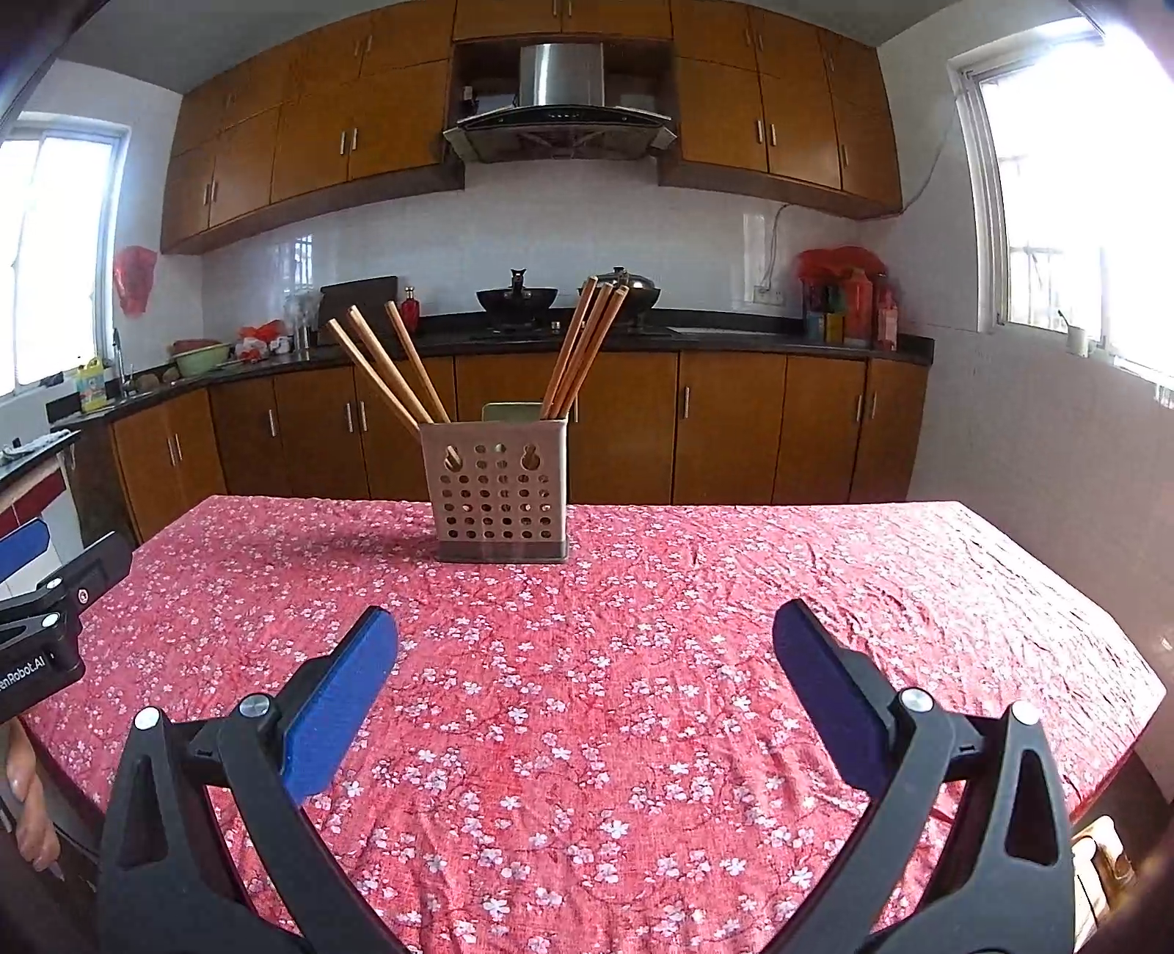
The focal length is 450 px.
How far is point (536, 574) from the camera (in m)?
0.42
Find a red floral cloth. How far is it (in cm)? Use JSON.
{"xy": [588, 756], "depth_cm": 22.7}
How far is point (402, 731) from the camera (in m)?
0.23
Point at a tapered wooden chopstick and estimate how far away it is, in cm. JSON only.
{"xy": [588, 289], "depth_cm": 30.6}
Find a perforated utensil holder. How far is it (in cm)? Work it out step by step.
Position in the image: (499, 508)
Opposite edges: (429, 492), (565, 491)
Size in pixels = sqrt((565 - 429)^2 + (492 - 491)^2) = 136 px
True size: about 12.8 cm
Depth = focal length * true size / size in pixels = 450 * 12.8 / 136 = 42.4 cm
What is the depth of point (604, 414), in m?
1.53
